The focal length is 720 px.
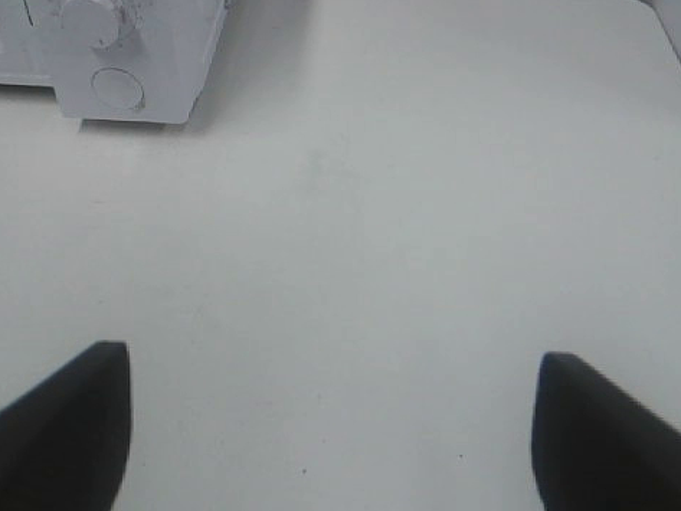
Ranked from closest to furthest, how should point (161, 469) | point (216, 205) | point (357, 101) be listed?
1. point (161, 469)
2. point (216, 205)
3. point (357, 101)

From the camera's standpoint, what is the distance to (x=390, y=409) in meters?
0.393

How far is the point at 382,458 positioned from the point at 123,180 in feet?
0.872

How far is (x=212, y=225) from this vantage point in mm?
477

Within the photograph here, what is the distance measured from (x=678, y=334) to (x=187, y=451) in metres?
0.285

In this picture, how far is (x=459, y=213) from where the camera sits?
19.19 inches

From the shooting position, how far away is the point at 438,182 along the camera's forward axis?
1.661ft

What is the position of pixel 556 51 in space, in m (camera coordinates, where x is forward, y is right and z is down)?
(0.615, 0.187, -0.177)

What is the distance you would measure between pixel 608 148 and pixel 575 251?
0.365 ft

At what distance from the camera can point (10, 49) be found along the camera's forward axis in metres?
0.484

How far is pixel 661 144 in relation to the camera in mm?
537

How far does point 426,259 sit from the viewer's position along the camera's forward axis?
461mm

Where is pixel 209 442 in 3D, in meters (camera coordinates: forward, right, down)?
(0.381, -0.068, 0.096)

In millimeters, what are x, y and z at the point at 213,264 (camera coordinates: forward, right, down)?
(456, -80, 5)

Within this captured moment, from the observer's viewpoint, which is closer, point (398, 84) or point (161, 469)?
point (161, 469)

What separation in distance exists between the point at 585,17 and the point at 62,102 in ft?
1.500

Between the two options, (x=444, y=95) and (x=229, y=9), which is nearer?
(x=444, y=95)

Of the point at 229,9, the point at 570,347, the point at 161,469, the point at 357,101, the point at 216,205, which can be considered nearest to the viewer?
the point at 161,469

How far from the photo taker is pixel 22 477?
0.084 meters

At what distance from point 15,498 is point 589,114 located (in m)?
0.547

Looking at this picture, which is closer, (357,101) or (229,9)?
(357,101)

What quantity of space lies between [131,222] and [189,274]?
0.062m

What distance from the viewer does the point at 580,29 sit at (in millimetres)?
637
